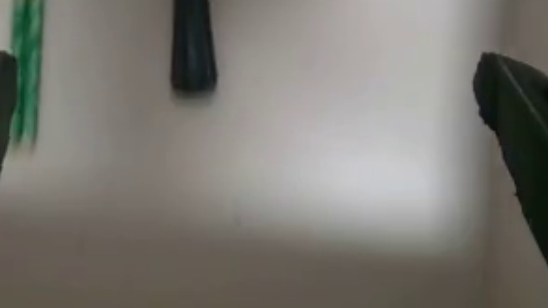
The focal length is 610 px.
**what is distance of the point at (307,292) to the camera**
roughly 30.9 cm

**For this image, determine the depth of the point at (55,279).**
roughly 29.0 cm

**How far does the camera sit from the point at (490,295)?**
roughly 31.7 cm

